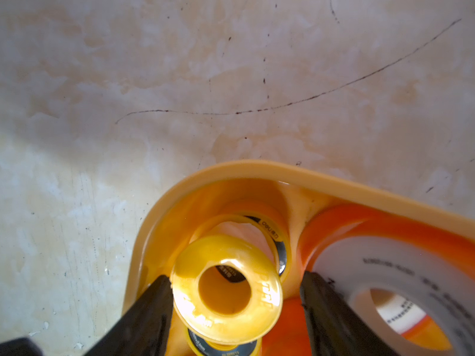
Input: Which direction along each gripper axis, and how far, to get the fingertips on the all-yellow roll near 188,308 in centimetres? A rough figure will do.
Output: left by 2 cm, down by 1 cm and back by 1 cm
